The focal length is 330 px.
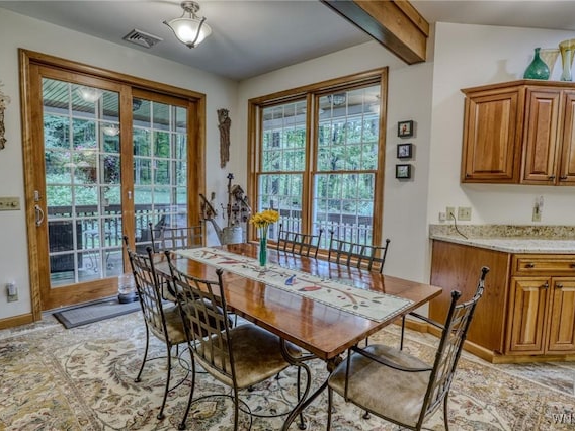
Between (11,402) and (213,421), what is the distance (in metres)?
1.25

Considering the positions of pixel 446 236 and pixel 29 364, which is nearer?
pixel 29 364

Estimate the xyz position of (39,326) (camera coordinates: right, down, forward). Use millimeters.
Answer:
(-2262, 1013, 3039)

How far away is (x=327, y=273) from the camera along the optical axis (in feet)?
7.31

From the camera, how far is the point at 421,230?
3017 millimetres

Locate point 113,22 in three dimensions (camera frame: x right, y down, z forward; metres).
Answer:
(-1.59, -1.77, 3.05)

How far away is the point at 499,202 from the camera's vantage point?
299 cm

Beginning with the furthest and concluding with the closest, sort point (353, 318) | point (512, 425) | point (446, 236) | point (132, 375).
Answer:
point (446, 236), point (132, 375), point (512, 425), point (353, 318)

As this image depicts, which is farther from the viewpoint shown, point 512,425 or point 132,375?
point 132,375

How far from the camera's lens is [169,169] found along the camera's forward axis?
13.7ft

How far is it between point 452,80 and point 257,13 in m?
1.78

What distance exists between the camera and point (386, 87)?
3.19 metres

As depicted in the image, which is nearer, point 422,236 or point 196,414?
point 196,414

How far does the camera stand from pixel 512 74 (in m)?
2.88

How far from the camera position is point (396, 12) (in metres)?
2.47

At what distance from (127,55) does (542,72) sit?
3.98 m

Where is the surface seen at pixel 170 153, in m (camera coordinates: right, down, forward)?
(-1.47, -0.78, 4.17)

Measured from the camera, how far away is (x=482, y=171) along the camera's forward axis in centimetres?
283

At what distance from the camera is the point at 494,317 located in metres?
2.56

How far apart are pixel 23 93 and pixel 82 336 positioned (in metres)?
2.22

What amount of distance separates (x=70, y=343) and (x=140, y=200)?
1724 millimetres

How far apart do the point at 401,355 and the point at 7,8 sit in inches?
160

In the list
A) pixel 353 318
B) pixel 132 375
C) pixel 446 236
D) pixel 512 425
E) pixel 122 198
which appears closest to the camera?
pixel 353 318
